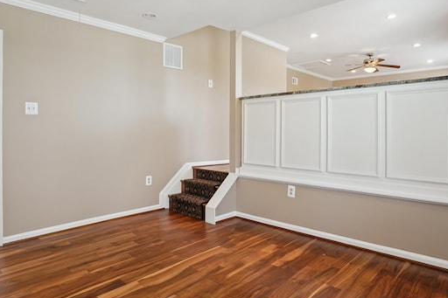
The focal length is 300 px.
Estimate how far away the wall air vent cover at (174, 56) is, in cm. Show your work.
Opposite edges: (172, 44), (172, 68)
Real size ≈ 35.0 cm
Size in the image = 68 − 44 = 24 px
Distance from the camera = focal length × real size / size in the image = 300 × 35.0 / 24 = 437.5 cm
